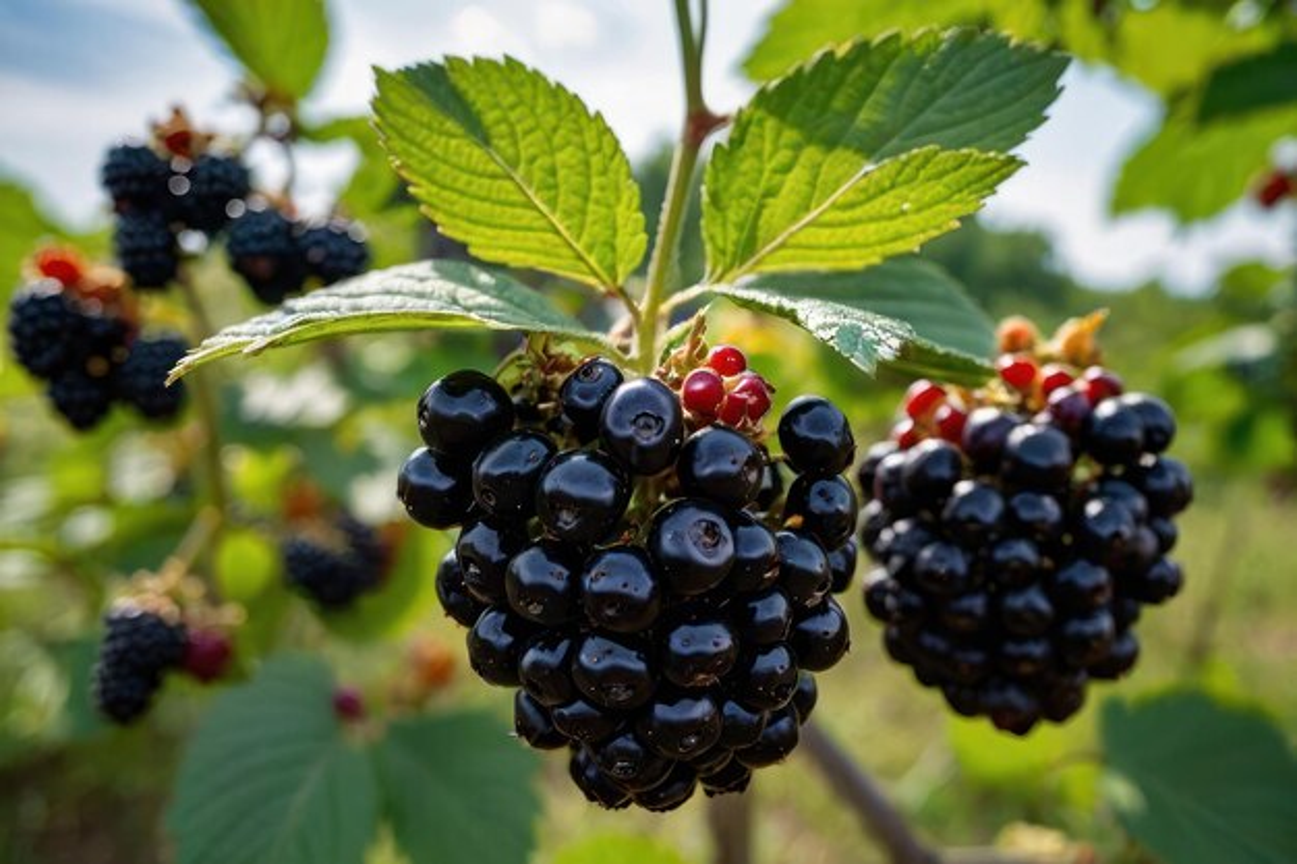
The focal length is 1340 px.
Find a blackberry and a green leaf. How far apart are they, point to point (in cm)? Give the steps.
Blackberry: pixel (635, 572), depth ~ 7.6 cm
Green leaf: pixel (396, 311), depth ~ 7.5 cm
Gap across the image ~ 2.0 cm
Depth gap = 7.6 - 7.5 = 0.1 cm
Total distance = sqrt(gap across the image**2 + depth gap**2) = sqrt(2.0**2 + 0.1**2) = 2.0 cm
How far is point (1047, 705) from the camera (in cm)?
10.7
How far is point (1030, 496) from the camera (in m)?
0.100
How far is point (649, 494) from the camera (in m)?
0.084
